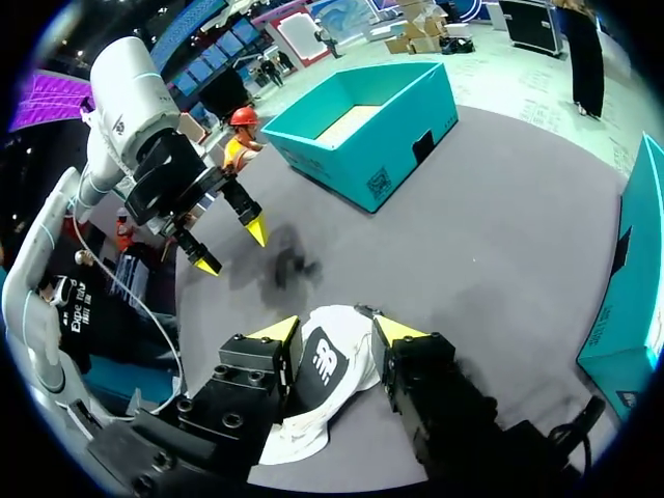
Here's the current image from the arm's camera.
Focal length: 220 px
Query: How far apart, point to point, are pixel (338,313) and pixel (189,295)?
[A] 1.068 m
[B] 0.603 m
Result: [B] 0.603 m
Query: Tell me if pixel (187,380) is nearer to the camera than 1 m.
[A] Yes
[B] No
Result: [A] Yes
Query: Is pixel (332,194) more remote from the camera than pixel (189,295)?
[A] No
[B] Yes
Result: [A] No
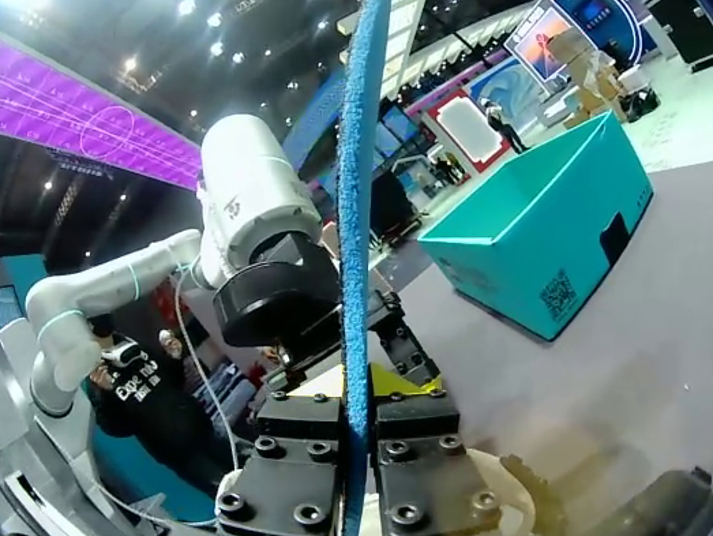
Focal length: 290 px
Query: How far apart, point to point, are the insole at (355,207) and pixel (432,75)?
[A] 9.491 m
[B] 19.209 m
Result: [A] 9.491 m
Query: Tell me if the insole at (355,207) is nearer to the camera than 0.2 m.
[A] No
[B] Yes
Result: [B] Yes
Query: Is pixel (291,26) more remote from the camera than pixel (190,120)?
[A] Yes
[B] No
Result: [B] No
